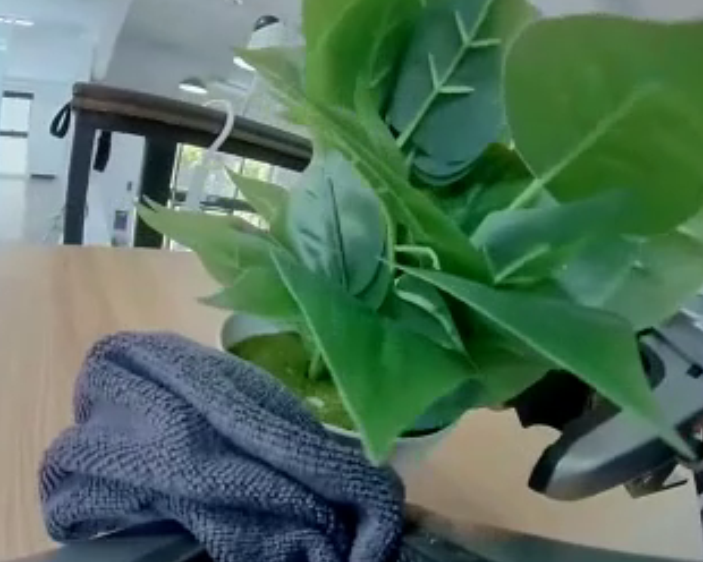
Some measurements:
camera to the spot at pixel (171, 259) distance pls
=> 538 millimeters
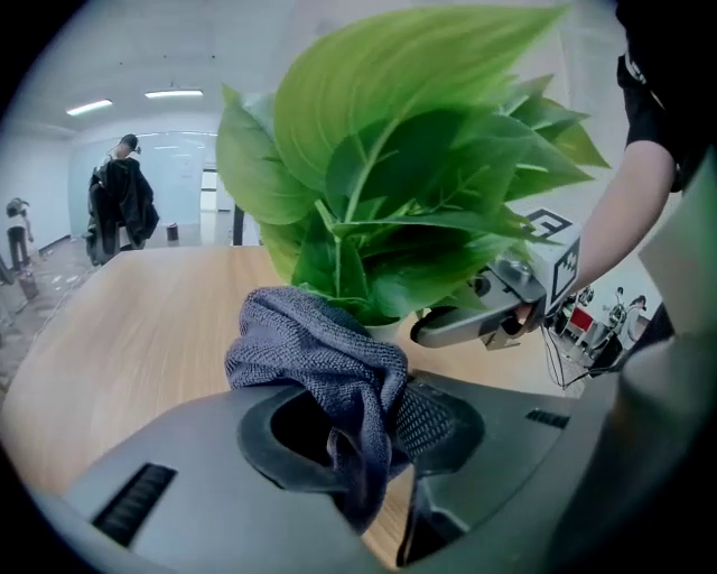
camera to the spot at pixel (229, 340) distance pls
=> 188 millimeters
